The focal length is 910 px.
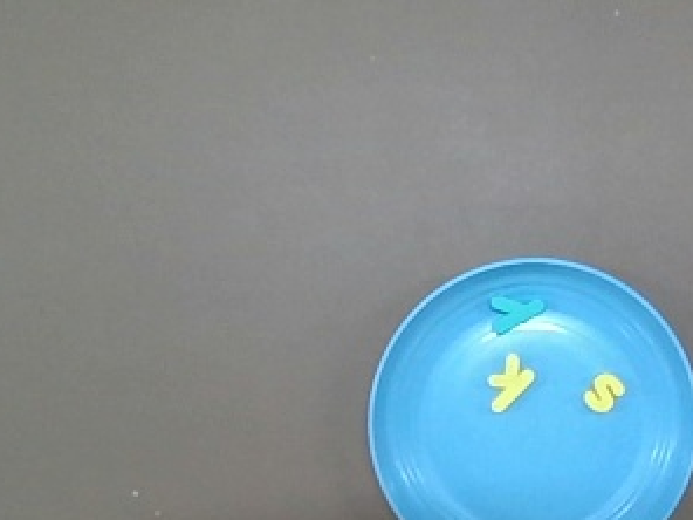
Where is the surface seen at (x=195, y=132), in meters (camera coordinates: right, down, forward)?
(-0.088, -0.074, 0.582)

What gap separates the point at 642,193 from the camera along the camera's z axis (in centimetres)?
54.6

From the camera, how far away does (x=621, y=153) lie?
0.549 metres

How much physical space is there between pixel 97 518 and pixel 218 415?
3.95 inches

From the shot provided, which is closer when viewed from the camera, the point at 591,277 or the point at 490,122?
the point at 591,277

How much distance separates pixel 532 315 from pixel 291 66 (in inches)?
8.18

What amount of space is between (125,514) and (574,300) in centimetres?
30.7

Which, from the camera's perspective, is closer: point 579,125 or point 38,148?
point 579,125

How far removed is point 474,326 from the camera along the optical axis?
54.7cm

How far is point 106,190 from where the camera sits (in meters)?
0.587

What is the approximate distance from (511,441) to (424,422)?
55 mm

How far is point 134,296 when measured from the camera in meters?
0.582

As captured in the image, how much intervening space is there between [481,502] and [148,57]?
0.334m

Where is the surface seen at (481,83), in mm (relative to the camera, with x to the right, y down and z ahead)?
(83, -106, 562)

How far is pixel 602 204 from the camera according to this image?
21.59 inches

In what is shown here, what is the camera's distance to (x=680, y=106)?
0.545 m

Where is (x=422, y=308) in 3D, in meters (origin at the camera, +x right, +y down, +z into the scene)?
(0.045, 0.028, 0.535)

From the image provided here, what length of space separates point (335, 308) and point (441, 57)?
164 millimetres

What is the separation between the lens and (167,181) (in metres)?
0.583

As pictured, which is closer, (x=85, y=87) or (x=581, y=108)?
(x=581, y=108)

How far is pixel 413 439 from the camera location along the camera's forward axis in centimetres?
54.4
